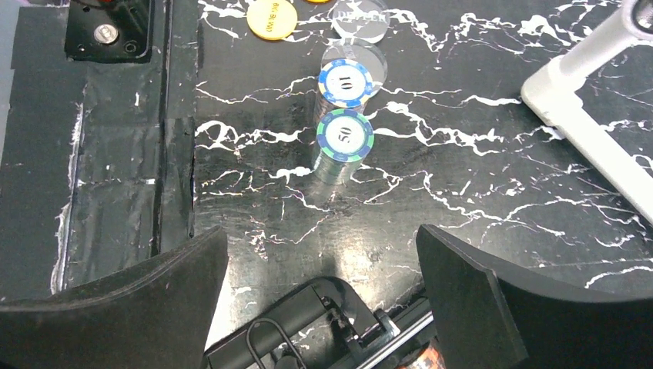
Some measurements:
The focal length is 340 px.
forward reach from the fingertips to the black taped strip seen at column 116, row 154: 0.123 m
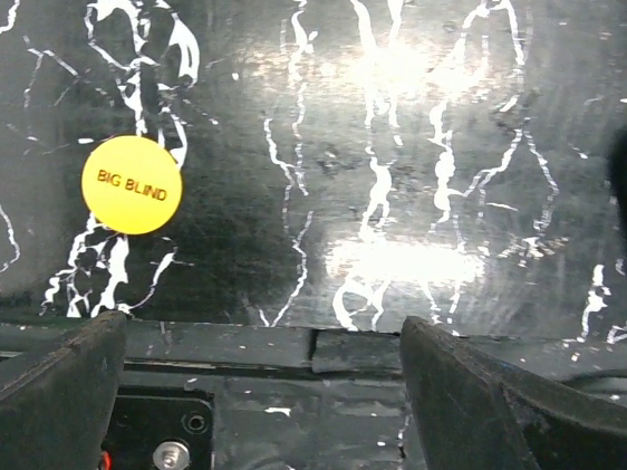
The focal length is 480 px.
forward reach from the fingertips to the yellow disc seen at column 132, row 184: 0.101 m
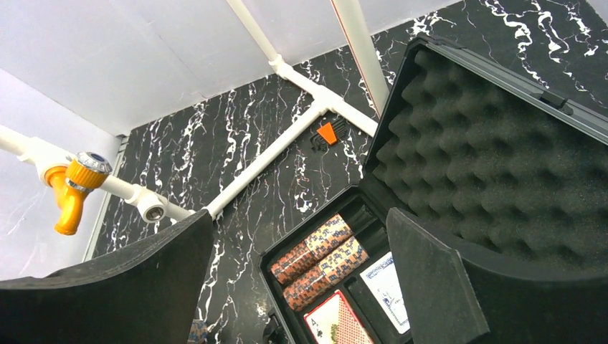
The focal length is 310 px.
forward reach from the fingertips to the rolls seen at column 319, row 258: 0.124 m
